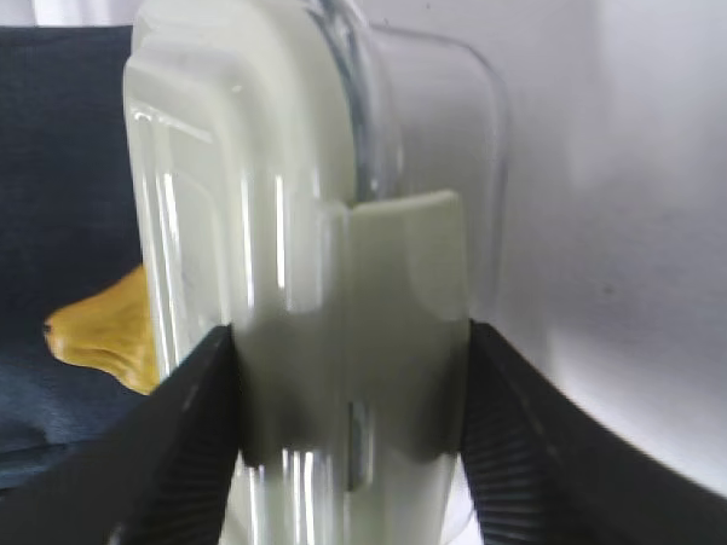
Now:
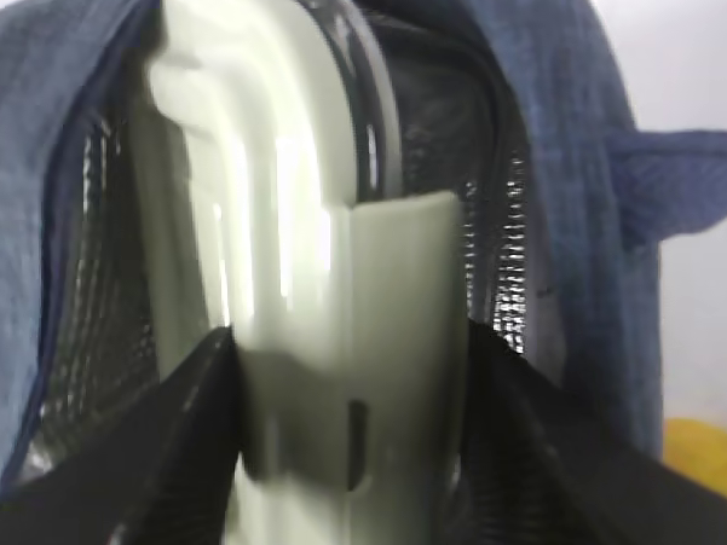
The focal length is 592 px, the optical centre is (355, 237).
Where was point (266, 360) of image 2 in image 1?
moved
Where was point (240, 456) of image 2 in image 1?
on the gripper
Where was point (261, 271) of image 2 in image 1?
moved
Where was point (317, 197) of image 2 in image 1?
moved
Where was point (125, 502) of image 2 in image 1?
on the gripper
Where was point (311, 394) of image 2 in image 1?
moved
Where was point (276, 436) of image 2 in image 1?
moved
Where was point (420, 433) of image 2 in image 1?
moved
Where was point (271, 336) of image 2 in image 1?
moved
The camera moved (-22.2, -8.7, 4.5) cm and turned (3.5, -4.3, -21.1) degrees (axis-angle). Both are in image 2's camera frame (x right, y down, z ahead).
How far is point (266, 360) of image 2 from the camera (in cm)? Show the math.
In image 1: it moved, so can't triangulate
Estimated depth ≈ 9.0 cm
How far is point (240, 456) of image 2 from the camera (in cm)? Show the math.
In image 1: it moves with the camera, so can't triangulate
Estimated depth ≈ 10.6 cm
